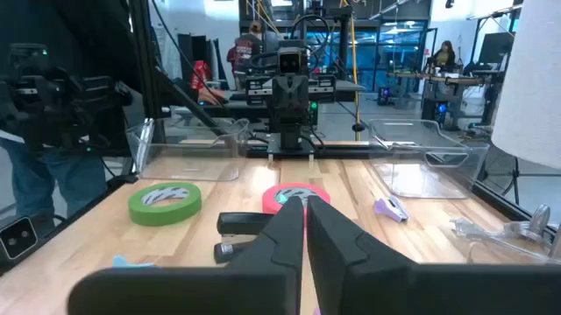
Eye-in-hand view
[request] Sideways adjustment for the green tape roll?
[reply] 21.3 centimeters to the left or so.
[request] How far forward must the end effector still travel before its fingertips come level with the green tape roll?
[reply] Something like 29.2 centimeters.
